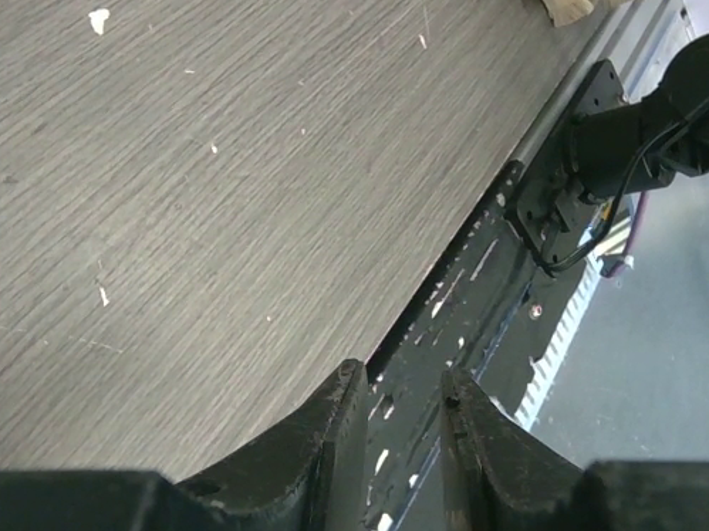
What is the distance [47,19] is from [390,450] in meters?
0.243

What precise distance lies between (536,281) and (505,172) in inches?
3.05

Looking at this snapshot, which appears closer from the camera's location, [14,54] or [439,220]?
[14,54]

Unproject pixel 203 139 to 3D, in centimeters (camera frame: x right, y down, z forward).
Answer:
(-6.3, -5.3, 27.1)

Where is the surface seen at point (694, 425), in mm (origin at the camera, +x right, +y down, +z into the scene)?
(335, 157, 568)

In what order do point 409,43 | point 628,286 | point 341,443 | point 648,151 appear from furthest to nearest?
point 628,286 → point 648,151 → point 409,43 → point 341,443

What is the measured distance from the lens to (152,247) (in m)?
0.253

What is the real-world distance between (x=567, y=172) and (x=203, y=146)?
27.3 cm

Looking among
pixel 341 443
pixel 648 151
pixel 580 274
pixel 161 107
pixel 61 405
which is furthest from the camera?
pixel 580 274

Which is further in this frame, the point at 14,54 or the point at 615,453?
the point at 615,453

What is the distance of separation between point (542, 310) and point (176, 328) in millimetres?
256

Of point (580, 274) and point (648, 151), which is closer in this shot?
point (648, 151)

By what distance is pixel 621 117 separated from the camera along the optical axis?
1.354ft

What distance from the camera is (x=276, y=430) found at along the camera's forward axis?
0.097 m

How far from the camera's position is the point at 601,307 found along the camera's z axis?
0.471 meters

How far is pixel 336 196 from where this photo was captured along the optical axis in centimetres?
31.4

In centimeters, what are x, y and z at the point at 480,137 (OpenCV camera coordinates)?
(8.2, -8.2, 39.3)

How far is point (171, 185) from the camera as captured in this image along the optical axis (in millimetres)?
260

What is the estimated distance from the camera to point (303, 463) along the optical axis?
0.266ft

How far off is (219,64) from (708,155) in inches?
12.12

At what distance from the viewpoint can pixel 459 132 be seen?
1.245 feet

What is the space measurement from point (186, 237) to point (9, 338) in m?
0.075

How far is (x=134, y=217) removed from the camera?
0.250 metres
